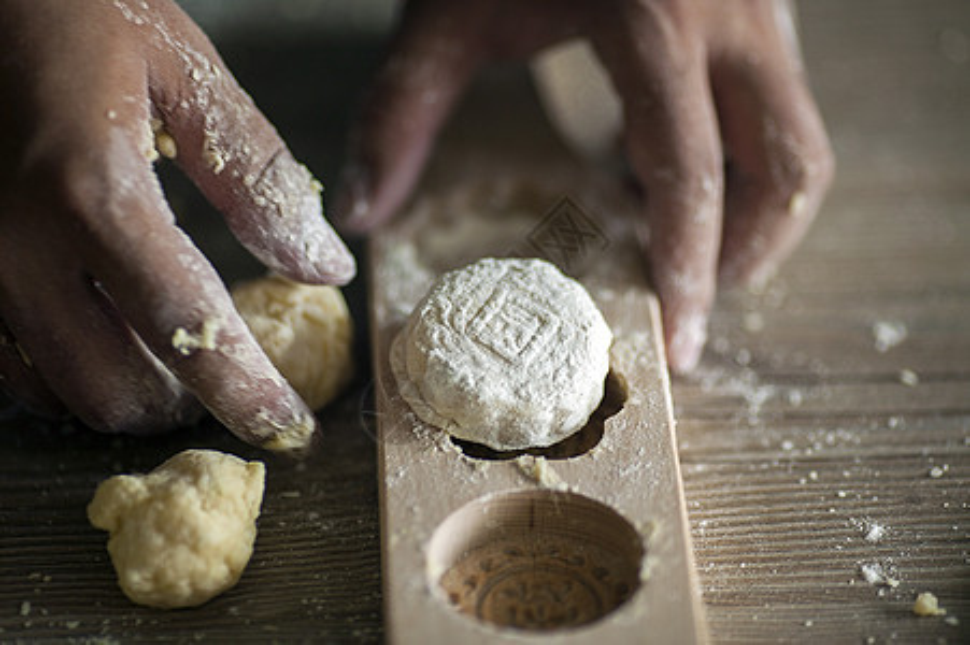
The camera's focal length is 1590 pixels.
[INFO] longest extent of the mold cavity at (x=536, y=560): 5 cm
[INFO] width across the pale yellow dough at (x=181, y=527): 4 cm
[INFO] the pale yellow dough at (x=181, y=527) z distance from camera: 35 cm
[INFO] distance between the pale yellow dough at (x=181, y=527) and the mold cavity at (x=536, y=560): 8 cm
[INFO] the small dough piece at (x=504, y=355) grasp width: 5 cm
